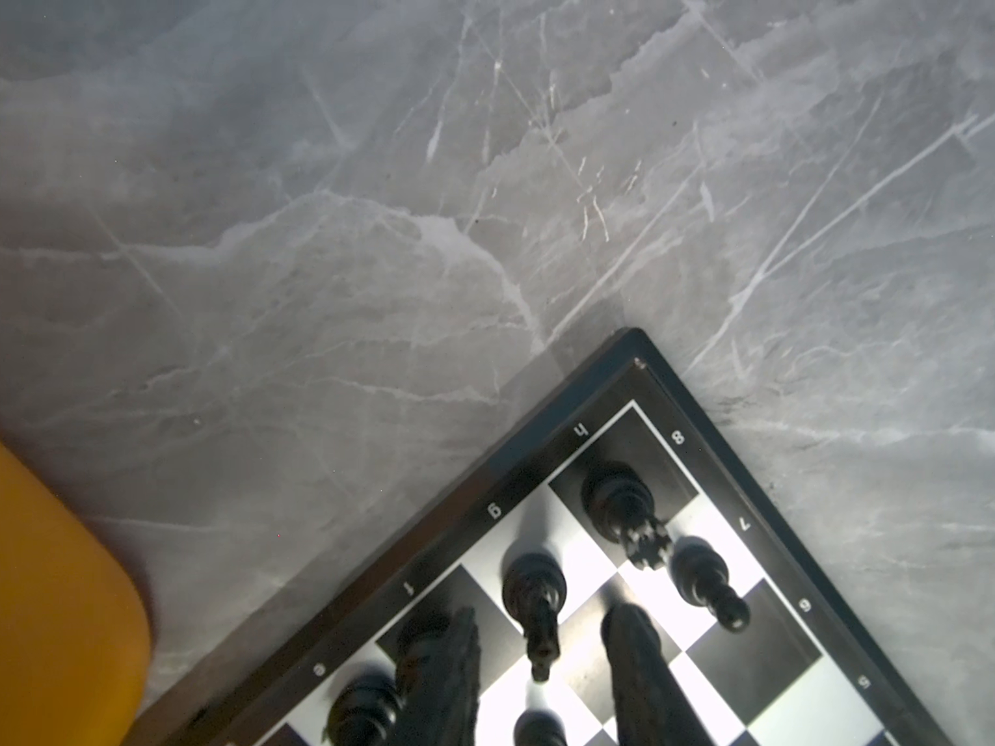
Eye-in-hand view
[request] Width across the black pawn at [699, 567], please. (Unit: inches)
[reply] 0.5 in.
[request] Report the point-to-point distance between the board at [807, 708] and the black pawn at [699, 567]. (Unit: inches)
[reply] 2.3 in.
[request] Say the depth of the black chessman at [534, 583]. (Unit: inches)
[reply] 4.6 in.
